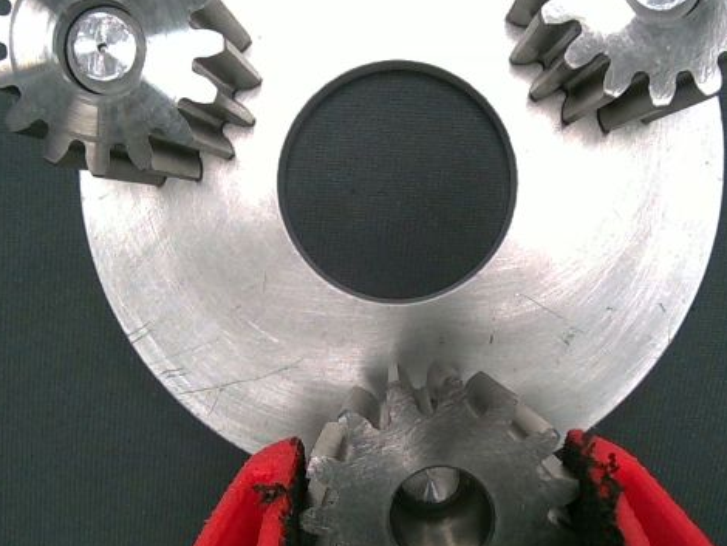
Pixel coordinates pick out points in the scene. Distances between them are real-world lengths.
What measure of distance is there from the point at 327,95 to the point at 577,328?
74mm

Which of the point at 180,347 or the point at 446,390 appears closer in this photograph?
the point at 446,390

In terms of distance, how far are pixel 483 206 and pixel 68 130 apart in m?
0.081

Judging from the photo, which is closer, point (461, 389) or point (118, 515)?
point (461, 389)

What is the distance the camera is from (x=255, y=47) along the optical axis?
4.95 inches

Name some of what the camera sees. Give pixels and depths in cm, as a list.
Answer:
- round metal plate (409, 353): 13.0 cm
- smaller gear (436, 531): 9.0 cm

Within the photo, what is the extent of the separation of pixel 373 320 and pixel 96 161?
0.062 metres

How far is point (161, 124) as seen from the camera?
0.332ft

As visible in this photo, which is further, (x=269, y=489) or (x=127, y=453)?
(x=127, y=453)

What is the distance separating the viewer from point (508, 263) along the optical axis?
128mm

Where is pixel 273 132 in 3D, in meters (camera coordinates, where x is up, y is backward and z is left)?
(0.030, -0.128, 0.019)

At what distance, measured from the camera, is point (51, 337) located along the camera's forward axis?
14.1cm

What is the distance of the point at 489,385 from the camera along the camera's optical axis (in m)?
0.091

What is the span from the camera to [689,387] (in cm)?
13.3

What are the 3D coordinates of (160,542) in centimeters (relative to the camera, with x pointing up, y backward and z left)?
(-6.6, -14.4, 5.0)

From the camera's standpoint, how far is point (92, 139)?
0.102 m

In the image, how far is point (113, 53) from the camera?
10.2cm

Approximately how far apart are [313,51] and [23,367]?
0.327 ft
